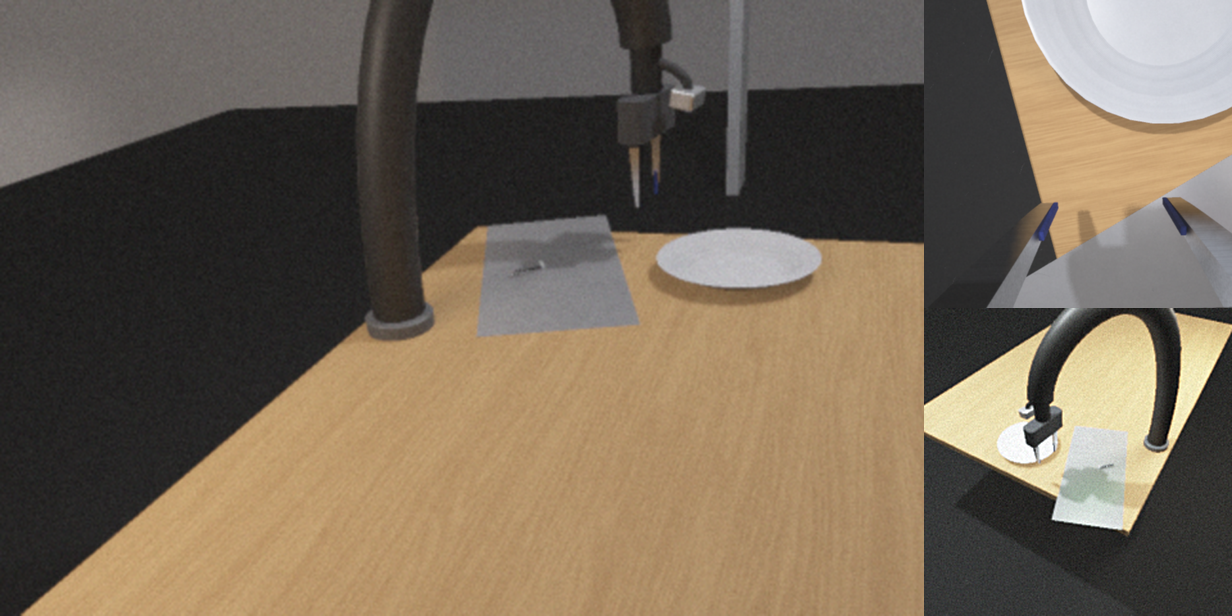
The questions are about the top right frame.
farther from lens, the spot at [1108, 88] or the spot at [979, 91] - The spot at [979, 91]
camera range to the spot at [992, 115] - 84 centimetres
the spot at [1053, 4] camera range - 18 centimetres
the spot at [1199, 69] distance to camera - 18 centimetres
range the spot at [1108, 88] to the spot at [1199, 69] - 7 centimetres
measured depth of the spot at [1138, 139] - 21 centimetres
